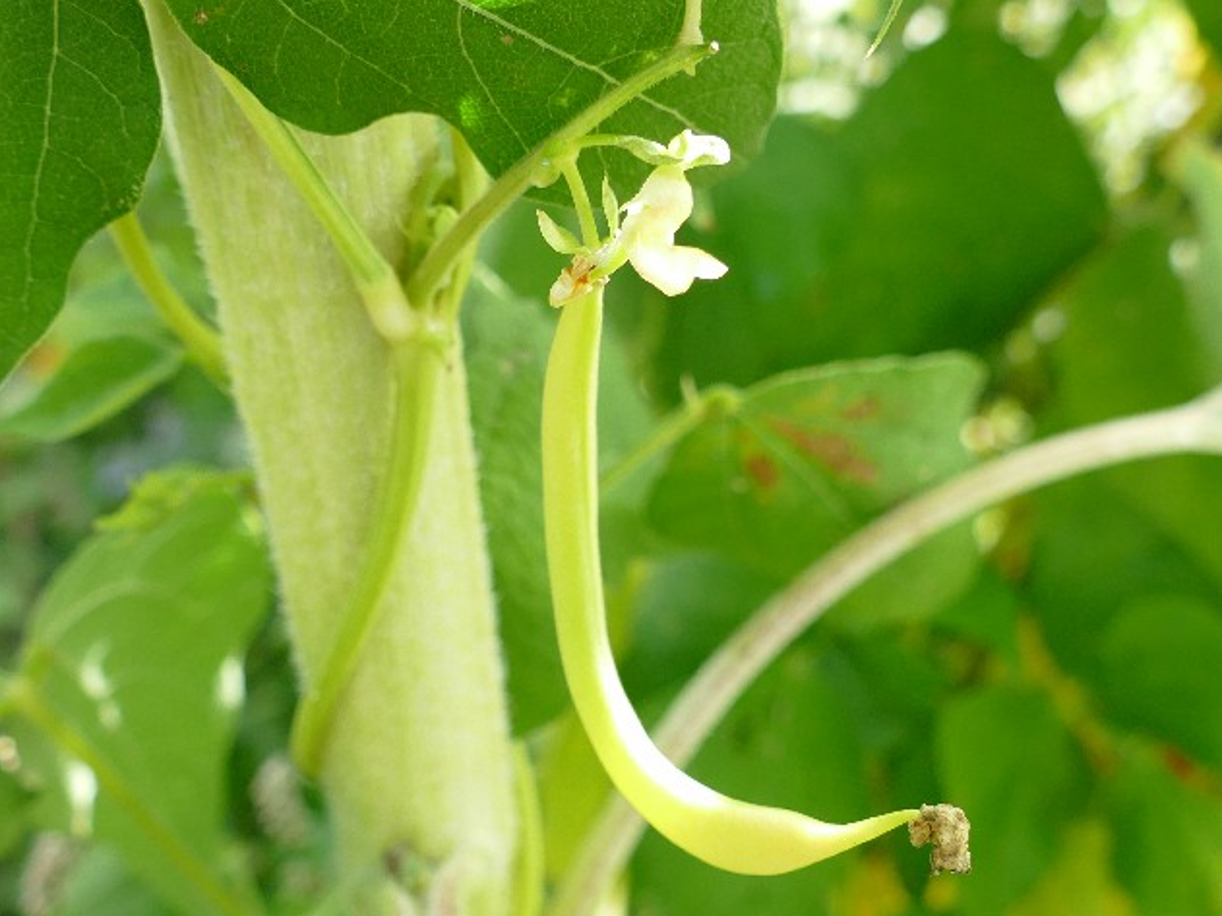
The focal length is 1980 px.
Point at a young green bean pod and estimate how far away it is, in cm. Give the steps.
Location: (595, 661)
Opposite edges: (564, 305), (742, 870)
Size in pixels = √((742 − 564)² + (870 − 305)²) = 592 px
Real size ≈ 7.0 cm
Depth = focal length × real size ÷ size in pixels = 1980 × 7.0 ÷ 592 = 23.4 cm
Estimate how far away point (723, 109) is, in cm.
25.8
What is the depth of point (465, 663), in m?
0.32
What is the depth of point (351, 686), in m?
0.32
